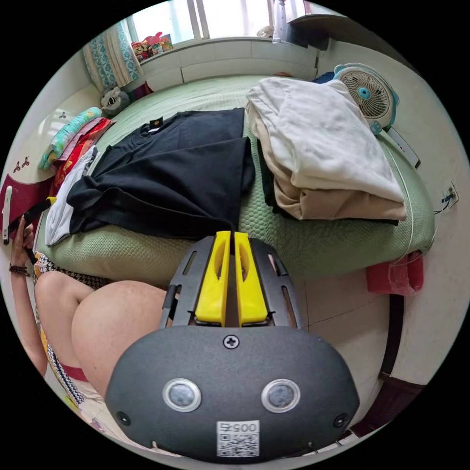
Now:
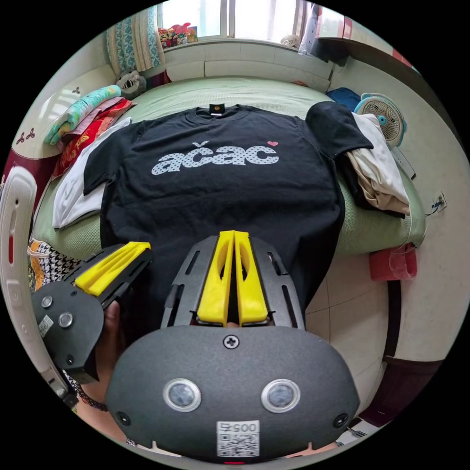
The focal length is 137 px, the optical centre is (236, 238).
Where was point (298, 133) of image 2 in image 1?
[225, 128]
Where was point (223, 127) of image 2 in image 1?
[151, 144]
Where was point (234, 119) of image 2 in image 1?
[166, 131]
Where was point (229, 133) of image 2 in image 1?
[152, 151]
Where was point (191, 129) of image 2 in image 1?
[128, 152]
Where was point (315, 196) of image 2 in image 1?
[201, 212]
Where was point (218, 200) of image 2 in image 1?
[117, 229]
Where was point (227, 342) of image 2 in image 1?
on the gripper
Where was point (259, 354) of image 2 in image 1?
on the gripper
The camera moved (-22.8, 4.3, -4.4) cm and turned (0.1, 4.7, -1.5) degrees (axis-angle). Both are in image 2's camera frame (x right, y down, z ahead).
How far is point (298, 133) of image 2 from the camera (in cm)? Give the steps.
In image 1: (225, 128)
Lens distortion: too large to triangulate
Depth by eye ≈ 31.5 cm
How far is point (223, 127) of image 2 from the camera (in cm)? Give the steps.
In image 1: (151, 144)
Lens distortion: too large to triangulate
Depth by eye ≈ 32.7 cm
